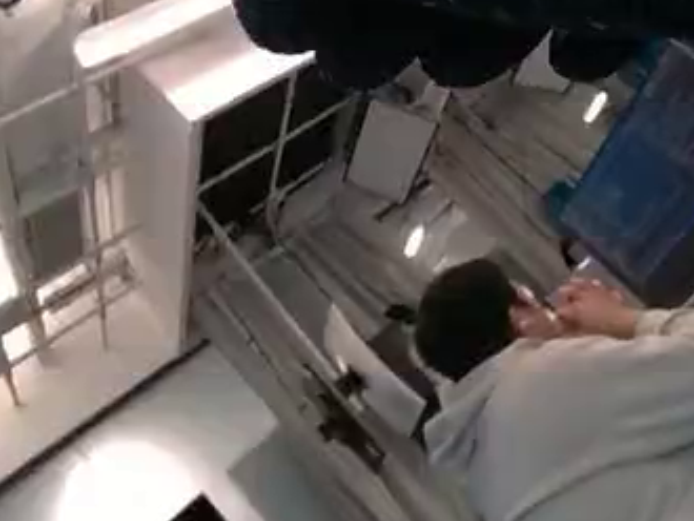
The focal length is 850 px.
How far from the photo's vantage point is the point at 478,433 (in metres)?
1.24

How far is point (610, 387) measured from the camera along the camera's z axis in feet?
3.70

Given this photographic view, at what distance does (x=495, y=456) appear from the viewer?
119.9 cm

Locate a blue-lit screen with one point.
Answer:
(684, 181)

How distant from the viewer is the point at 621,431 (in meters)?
1.12

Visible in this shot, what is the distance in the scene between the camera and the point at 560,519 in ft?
3.71

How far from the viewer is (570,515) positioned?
3.690ft
